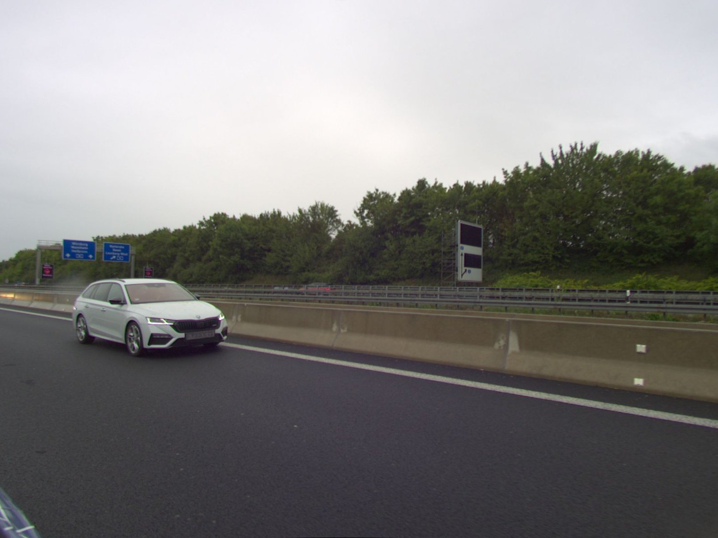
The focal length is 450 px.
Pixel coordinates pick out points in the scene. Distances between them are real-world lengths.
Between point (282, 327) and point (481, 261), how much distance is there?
127ft

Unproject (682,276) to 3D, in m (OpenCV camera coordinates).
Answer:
(26.15, 0.61, 37.19)

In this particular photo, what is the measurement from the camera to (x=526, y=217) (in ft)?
154

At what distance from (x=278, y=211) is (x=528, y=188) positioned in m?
43.2

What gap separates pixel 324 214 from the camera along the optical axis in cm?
6951

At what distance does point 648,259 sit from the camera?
3845 centimetres

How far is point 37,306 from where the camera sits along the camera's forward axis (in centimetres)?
2145

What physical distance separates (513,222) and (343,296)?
2348cm

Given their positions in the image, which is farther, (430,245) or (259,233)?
(259,233)

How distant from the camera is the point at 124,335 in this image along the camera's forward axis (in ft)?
29.2

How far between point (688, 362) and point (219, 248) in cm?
6996

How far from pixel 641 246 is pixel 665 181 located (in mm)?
5530

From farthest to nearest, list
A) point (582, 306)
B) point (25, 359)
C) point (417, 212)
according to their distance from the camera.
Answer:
point (417, 212), point (582, 306), point (25, 359)

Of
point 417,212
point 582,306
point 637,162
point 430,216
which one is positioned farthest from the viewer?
point 417,212

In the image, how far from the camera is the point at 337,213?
68.1 meters

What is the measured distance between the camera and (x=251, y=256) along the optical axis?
73.0 meters

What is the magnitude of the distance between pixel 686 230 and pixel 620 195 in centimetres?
561

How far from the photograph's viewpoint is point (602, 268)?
41.2m

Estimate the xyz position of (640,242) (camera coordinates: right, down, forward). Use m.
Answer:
(23.38, -2.13, 38.09)

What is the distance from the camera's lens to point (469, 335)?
7.33m

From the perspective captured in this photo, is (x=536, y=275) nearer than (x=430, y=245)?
Yes

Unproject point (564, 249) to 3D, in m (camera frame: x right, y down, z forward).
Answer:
(19.45, -1.79, 43.20)

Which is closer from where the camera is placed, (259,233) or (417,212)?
(417,212)
